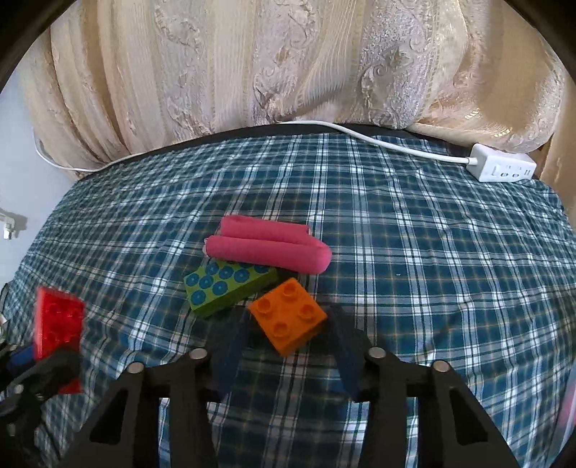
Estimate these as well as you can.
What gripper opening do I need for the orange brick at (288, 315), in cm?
~3.2cm
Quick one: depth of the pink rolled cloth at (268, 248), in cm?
~13.4cm
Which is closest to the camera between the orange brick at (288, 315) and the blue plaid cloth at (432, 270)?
The orange brick
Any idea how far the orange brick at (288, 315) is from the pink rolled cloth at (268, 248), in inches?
~1.7in
